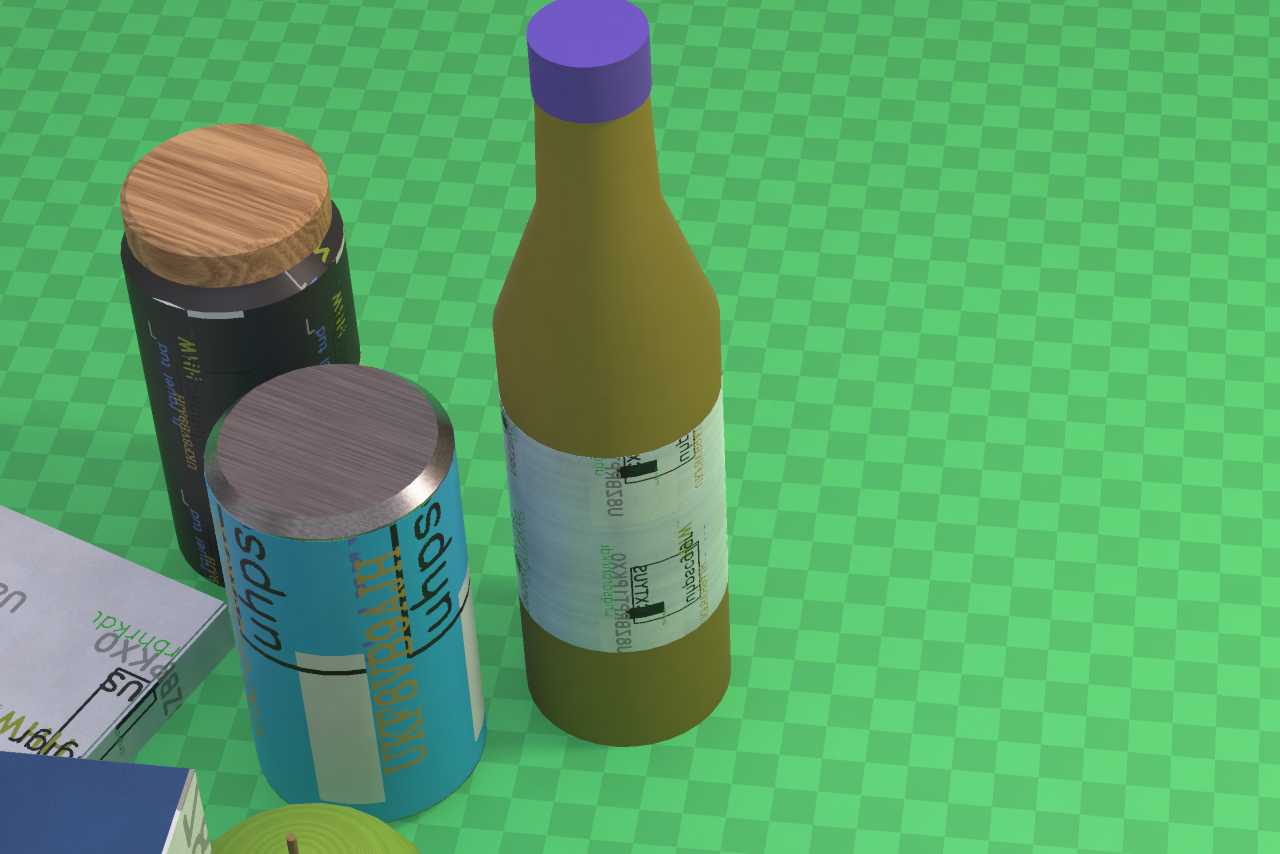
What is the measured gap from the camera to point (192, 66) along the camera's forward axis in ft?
3.816

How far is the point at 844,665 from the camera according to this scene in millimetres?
939

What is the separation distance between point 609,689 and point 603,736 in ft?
0.068

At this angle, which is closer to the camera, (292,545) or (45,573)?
(292,545)

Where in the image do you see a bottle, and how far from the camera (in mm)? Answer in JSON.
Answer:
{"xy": [611, 404], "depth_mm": 827}

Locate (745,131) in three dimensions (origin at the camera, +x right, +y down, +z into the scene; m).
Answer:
(0.037, -0.103, 1.122)

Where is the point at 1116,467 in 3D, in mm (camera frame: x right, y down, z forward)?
(147, 13, 994)

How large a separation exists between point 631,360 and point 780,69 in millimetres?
348

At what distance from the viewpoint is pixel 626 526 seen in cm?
85.8

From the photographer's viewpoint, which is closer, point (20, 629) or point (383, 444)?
point (383, 444)

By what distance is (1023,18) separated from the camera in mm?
1164

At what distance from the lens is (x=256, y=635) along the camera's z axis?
33.72 inches

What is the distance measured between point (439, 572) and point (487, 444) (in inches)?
6.61

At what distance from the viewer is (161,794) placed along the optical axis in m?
0.703

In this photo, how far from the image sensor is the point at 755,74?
3.760 ft

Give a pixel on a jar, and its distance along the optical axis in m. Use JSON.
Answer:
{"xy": [228, 291], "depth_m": 0.883}

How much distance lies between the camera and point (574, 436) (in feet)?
2.745

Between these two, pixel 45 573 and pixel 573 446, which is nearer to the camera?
pixel 573 446

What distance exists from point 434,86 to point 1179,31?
268 mm
